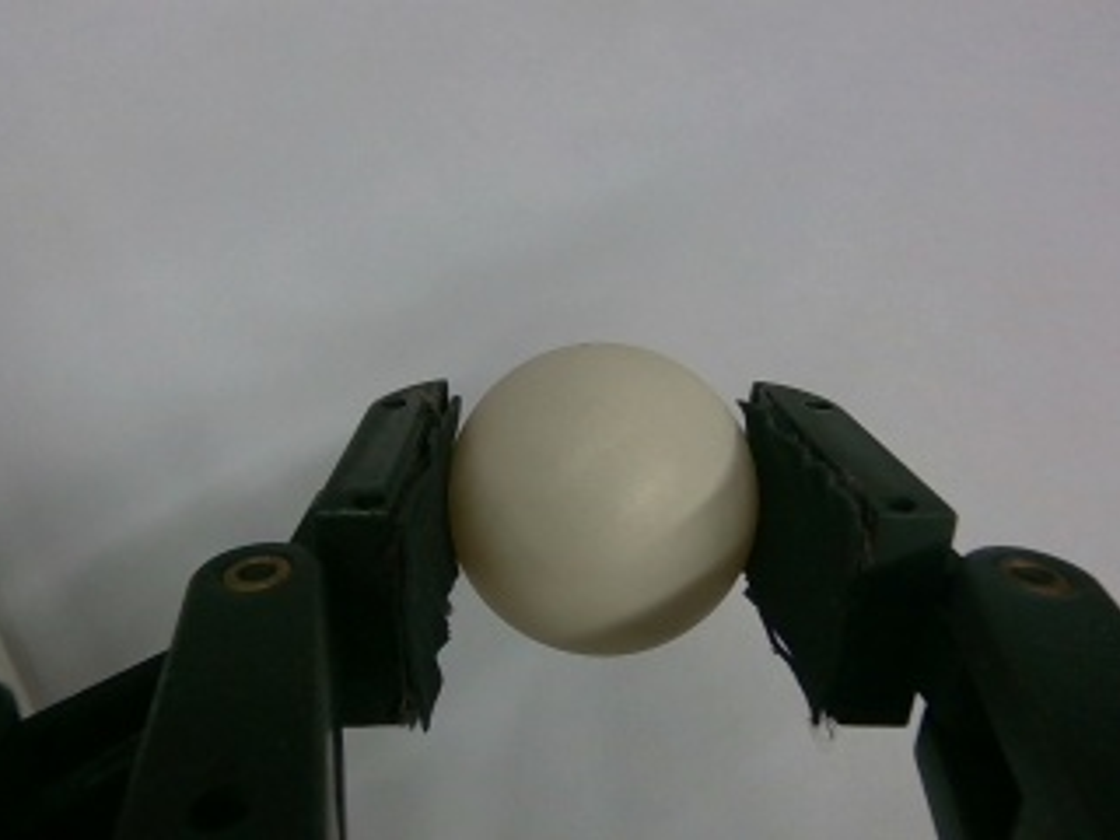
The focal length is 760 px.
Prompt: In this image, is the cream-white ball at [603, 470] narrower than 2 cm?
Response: no

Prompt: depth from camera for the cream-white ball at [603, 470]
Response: approximately 3.0 in

